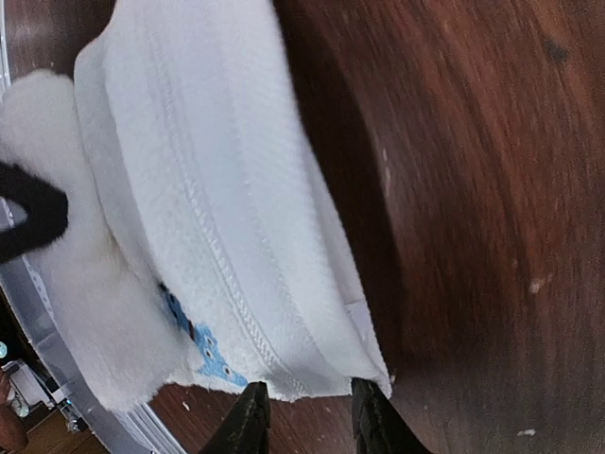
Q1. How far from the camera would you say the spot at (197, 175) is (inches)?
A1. 3.2 in

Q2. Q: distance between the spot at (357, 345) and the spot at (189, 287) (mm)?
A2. 55 mm

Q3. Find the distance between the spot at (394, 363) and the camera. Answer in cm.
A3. 8.8 cm

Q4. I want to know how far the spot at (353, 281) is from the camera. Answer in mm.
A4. 76 mm

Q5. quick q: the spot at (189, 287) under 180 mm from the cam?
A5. yes

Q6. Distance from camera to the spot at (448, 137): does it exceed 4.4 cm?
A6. yes

